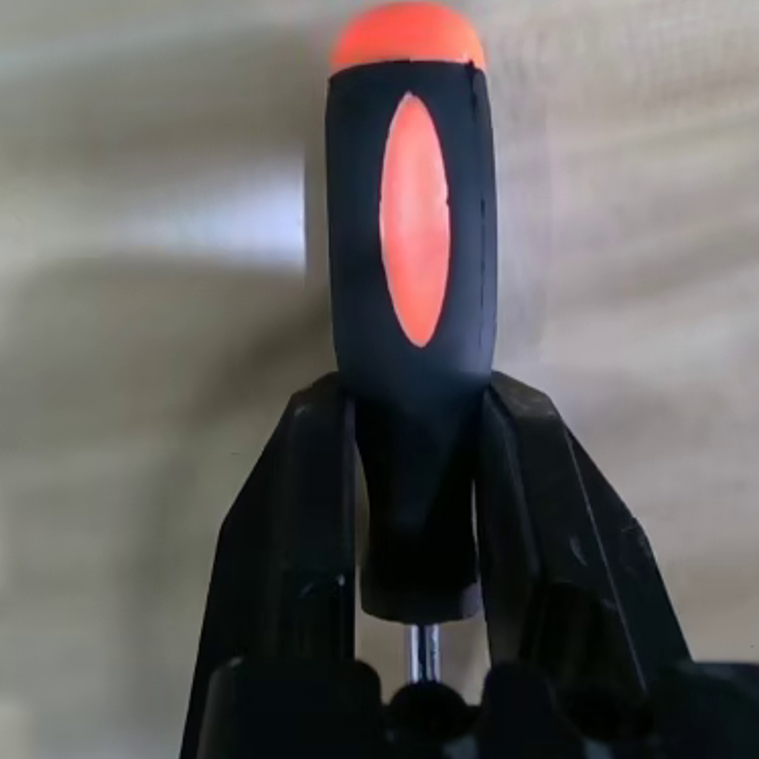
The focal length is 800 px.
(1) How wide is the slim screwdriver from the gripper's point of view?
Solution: Around 22 mm
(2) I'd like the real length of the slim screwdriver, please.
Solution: Around 85 mm
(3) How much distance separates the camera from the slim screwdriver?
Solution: Around 104 mm
